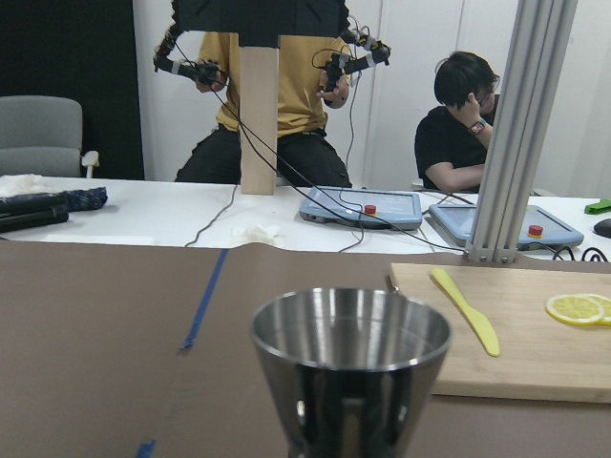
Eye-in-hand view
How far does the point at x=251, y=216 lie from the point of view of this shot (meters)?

1.11 m

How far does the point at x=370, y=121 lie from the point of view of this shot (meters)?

2.48 m

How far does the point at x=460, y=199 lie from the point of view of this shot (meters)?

1.25 m

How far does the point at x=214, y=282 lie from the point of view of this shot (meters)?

0.58 m

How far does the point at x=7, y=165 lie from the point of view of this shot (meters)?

2.13 m

